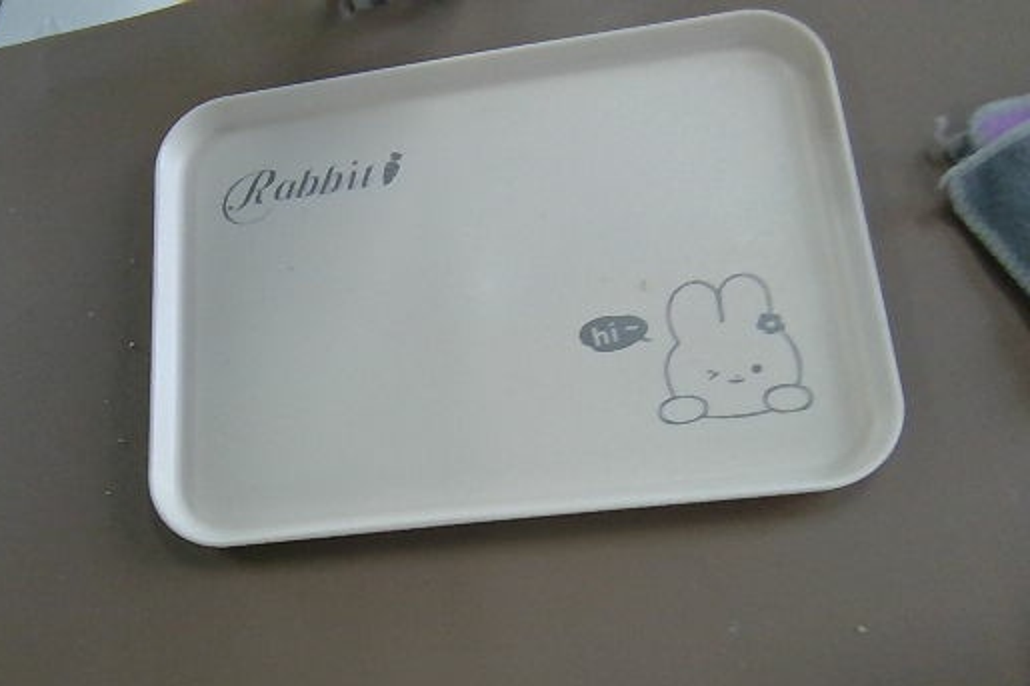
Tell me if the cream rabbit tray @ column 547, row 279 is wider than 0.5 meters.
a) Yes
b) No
b)
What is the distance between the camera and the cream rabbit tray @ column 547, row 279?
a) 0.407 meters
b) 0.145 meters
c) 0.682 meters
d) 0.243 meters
a)
